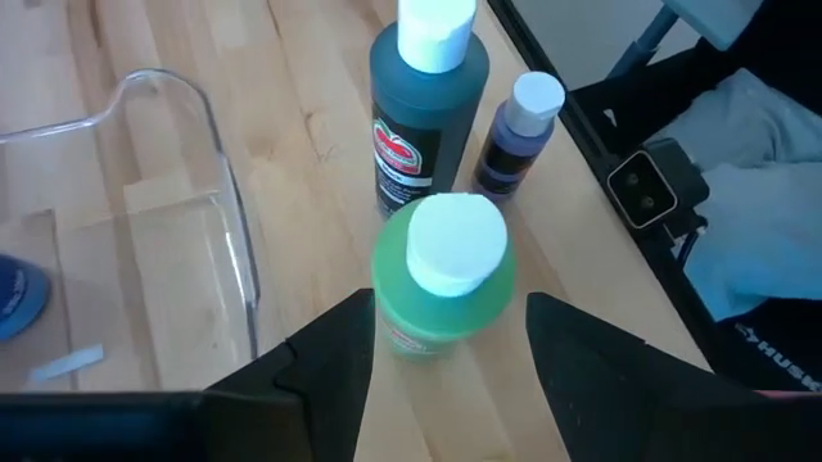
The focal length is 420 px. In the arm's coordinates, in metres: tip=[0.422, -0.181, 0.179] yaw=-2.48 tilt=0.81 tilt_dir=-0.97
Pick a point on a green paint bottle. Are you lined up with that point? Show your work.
Green paint bottle: pixel (443, 302)
Where the gripper would land if lowered vertically: (442, 328)
Gap right in the image ≈ 0.000 m
Gap up in the image ≈ 0.008 m
Image right, in the arm's axes = (cos(yaw), sin(yaw)) = (cos(-2.48), sin(-2.48)) = (-0.789, -0.614)
Image up, in the arm's axes = (-sin(yaw), cos(yaw)) = (0.614, -0.789)
Move = gap right × image right + gap up × image up = 0.000 × (-0.789, -0.614) + 0.008 × (0.614, -0.789) = (0.005, -0.006) m
Goal = tip + move = (0.422, -0.181) + (0.005, -0.006) = (0.427, -0.187) m
Distance to move = √(0.005² + (-0.006)²) = 0.008 m
Lined up (within 0.02 m)? 0.008 < 0.02, so yes
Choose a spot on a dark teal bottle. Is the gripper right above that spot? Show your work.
Dark teal bottle: pixel (424, 117)
Where the gripper would land if lowered vertically: (442, 328)
Gap right in the image ≈ -0.006 m
Gap up in the image ≈ 0.086 m
Image right, in the arm's axes = (cos(yaw), sin(yaw)) = (cos(-2.48), sin(-2.48)) = (-0.789, -0.614)
Image up, in the arm's axes = (-sin(yaw), cos(yaw)) = (0.614, -0.789)
Move = gap right × image right + gap up × image up = -0.006 × (-0.789, -0.614) + 0.086 × (0.614, -0.789) = (0.058, -0.064) m
Goal = tip + move = (0.422, -0.181) + (0.058, -0.064) = (0.480, -0.245) m
Distance to move = √(0.058² + (-0.064)²) = 0.086 m
Lined up (within 0.02 m)? 0.086 ≥ 0.02, so no
